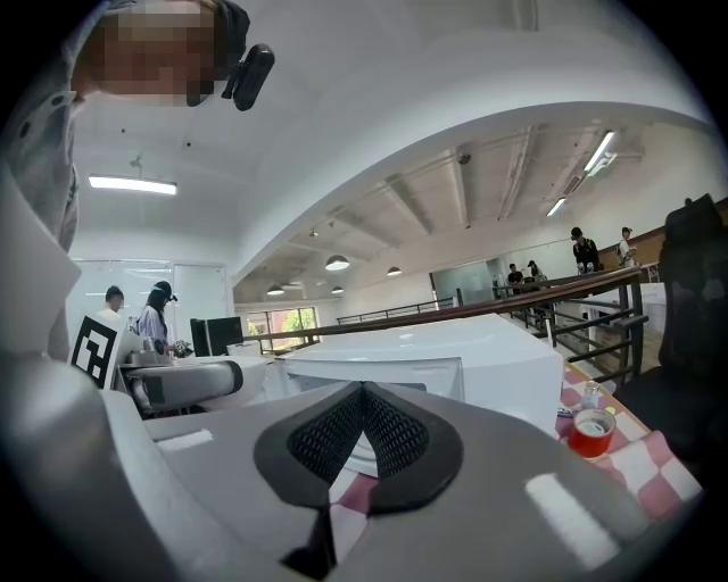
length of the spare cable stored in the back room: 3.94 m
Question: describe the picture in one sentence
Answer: A fisheye gripper view of a bright white-walled indoor space with a pink and white checkered tablecloth, white equipment, dark railings and several people in the background.

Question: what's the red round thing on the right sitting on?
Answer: a checkered cloth

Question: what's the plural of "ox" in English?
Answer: The plural of "ox" is "oxen".

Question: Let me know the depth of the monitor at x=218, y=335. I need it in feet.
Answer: 4.5

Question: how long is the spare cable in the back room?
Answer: 3.94 m

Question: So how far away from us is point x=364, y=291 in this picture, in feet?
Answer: 18.2

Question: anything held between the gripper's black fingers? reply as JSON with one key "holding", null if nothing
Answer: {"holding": null}

